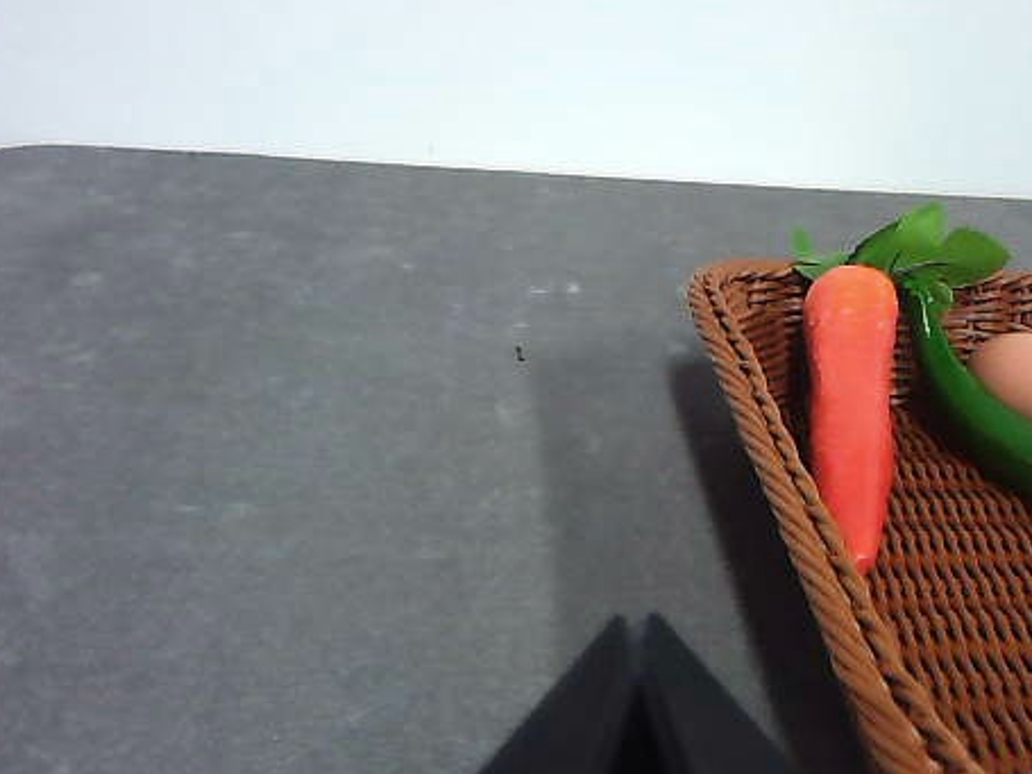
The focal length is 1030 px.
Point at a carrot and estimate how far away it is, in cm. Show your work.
Location: (851, 305)
Edge pixels: (810, 418), (890, 418)
Span in the image = 890 − 810 = 80 px
Physical span ≈ 2.8 cm
Distance from the camera = focal length × physical span / span in the image = 1030 × 2.8 / 80 = 36.0 cm
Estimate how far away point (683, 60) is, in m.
0.699
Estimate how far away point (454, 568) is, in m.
0.342
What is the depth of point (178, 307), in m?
0.488
